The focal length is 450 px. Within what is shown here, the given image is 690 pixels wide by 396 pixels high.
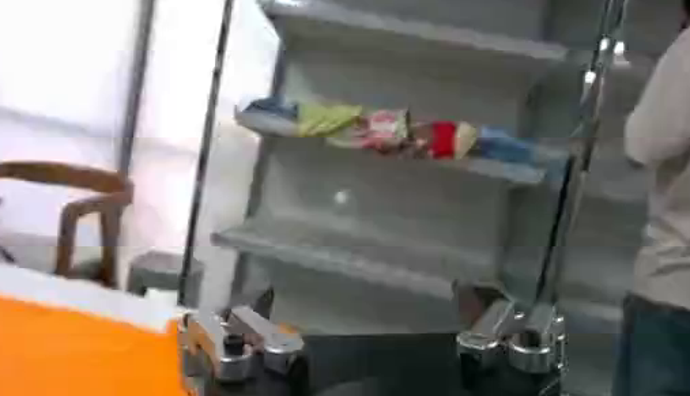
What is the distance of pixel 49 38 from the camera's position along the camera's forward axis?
2.09 metres

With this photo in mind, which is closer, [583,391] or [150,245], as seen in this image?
[583,391]

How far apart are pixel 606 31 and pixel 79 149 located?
214.5cm

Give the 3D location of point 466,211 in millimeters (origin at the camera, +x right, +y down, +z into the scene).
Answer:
(425, 48, 1572)

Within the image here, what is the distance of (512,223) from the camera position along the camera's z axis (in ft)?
5.05

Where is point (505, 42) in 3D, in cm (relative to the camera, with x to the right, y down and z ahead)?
(43.4, -41.8, 120.5)

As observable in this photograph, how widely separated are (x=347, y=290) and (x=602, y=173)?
926mm

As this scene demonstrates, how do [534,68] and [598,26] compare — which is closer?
[598,26]

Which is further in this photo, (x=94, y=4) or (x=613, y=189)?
(x=94, y=4)

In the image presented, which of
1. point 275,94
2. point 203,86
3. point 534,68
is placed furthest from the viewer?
point 203,86

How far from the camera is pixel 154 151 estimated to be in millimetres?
2033

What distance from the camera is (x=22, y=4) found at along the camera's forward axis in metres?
2.10

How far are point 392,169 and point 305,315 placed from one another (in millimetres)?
628

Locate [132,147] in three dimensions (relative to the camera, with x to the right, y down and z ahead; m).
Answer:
(-0.957, -0.226, 2.050)

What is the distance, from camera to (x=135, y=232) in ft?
6.80

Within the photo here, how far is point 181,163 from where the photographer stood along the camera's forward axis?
2009mm

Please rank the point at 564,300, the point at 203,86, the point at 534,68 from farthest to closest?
the point at 203,86, the point at 534,68, the point at 564,300

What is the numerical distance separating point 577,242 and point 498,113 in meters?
0.61

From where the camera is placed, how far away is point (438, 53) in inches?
53.83

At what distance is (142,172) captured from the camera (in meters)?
2.05

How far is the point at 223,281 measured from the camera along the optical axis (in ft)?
4.79

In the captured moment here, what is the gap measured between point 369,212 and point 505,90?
637 mm

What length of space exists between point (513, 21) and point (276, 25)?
2.608 feet
